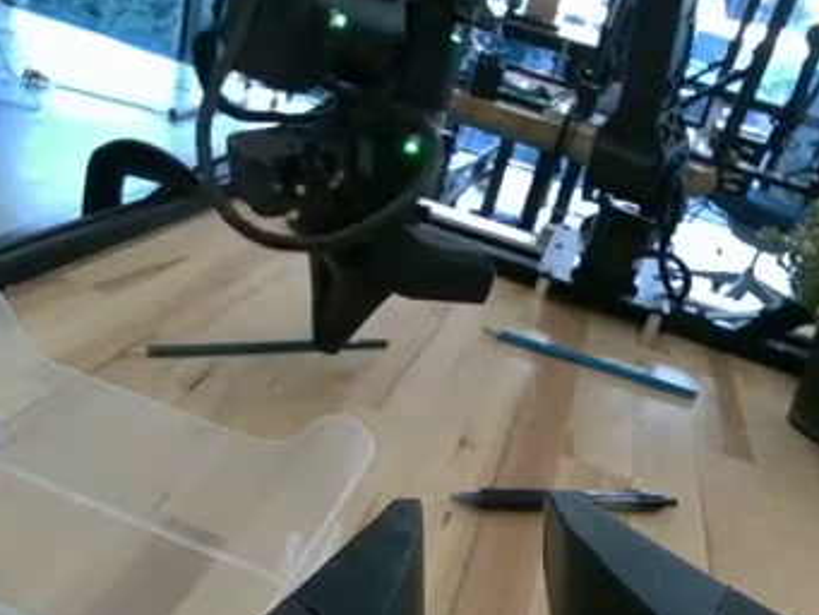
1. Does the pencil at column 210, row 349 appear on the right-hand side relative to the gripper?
no
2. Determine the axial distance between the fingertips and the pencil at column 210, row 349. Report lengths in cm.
around 36.4 centimetres
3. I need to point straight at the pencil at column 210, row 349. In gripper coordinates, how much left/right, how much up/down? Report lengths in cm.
left: 13.4 centimetres and down: 8.2 centimetres
